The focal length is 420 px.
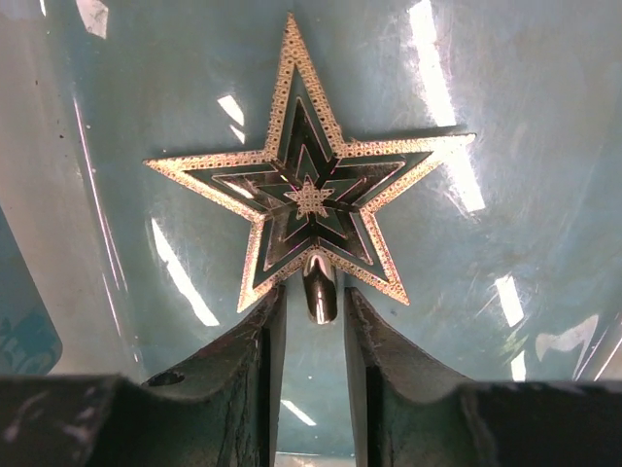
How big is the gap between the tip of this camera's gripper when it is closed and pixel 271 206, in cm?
3.6

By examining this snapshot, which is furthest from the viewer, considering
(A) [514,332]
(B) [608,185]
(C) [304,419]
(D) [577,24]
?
(C) [304,419]

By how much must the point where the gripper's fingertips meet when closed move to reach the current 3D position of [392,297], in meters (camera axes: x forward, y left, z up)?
(0.004, -0.028, -0.002)

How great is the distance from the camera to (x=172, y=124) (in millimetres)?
124

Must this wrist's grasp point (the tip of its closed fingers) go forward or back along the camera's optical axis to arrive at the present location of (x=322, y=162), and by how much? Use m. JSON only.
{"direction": "back", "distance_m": 0.023}

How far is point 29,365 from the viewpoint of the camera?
125 mm

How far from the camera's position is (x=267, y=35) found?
112 mm

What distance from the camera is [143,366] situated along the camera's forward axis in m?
0.174

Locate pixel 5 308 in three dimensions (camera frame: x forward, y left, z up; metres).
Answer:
(0.116, 0.083, -0.020)

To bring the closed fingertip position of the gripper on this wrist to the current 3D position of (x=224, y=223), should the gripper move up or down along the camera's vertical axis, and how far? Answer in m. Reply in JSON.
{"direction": "up", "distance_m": 0.025}

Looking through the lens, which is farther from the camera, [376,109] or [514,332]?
[514,332]

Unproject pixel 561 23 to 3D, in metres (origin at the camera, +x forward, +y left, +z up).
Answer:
(0.108, -0.066, 0.055)

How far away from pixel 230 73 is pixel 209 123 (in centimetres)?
1.6

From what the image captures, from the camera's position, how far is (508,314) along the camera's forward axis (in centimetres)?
15.6

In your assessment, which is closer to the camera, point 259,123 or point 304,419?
point 259,123

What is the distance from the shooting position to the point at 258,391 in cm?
8.2

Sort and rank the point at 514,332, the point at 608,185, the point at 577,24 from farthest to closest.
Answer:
the point at 514,332 > the point at 608,185 > the point at 577,24

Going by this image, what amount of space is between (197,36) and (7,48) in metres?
0.052

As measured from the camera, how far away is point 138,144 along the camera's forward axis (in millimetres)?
128

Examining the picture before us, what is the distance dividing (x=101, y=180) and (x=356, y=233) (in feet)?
0.270

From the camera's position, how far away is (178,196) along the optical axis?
5.34 inches

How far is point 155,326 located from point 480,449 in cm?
15.0

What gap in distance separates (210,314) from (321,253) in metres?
0.051

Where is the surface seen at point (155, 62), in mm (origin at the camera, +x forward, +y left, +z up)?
(116, 42, 47)

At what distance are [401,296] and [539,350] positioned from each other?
6.6cm

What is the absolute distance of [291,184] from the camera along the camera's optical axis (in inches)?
5.11

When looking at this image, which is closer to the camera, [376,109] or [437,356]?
[376,109]
